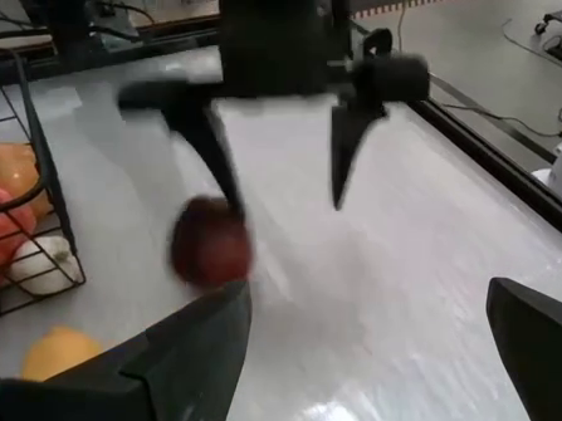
### Give me the depth of the dark fruit seen at (210, 245).
30.3 cm

### What side-to-side motion aligns the claw with the dark fruit seen at (210, 245)?
left 10.1 cm

